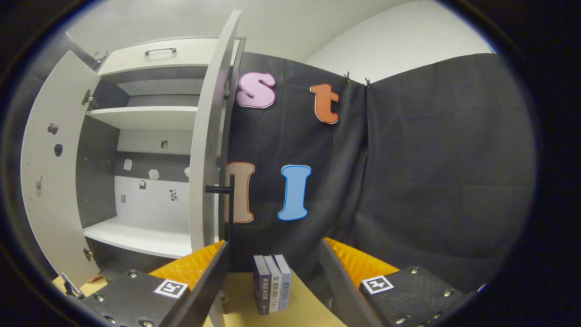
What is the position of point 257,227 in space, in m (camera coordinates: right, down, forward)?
(-0.153, 0.349, 0.799)

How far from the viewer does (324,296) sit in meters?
0.86

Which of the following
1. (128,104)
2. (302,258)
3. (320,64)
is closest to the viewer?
(128,104)

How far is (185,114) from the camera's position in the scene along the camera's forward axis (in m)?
0.42

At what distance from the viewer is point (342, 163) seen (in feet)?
2.98

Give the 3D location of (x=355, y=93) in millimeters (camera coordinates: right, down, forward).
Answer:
(415, -490, 985)

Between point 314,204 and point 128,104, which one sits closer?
point 128,104

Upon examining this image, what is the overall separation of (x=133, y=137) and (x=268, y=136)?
62.1 cm

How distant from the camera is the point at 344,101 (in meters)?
0.95

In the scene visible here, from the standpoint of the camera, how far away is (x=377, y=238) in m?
0.76

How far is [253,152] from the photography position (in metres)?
0.80

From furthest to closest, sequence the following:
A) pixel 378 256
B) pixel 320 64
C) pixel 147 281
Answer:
pixel 320 64, pixel 378 256, pixel 147 281

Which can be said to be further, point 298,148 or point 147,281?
point 298,148

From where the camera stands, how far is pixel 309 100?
35.33 inches

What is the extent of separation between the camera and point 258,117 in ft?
2.67

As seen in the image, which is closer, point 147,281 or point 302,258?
point 147,281

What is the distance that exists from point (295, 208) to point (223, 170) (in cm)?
53.4

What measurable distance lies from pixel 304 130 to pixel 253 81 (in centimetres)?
38.4

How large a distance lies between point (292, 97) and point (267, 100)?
0.462ft

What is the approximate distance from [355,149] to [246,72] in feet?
2.42

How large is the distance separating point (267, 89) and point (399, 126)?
70.0 centimetres

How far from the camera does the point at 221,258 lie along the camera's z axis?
114 mm

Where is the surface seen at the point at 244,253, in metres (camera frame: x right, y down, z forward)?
(-0.223, 0.520, 0.774)
